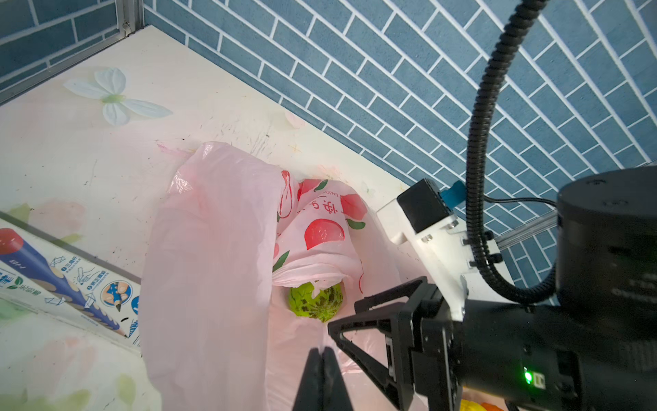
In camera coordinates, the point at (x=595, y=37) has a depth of 41.4 cm.
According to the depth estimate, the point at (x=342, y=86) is 52.2 cm from the camera.
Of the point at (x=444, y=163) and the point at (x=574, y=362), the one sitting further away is the point at (x=444, y=163).
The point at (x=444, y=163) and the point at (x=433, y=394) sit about 63.7 cm from each other.
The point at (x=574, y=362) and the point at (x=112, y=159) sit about 44.1 cm from each other.
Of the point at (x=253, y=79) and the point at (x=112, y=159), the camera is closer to the point at (x=112, y=159).
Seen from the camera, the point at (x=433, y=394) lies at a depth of 12.5 cm.
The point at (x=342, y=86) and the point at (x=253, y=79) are 20.4 cm apart.
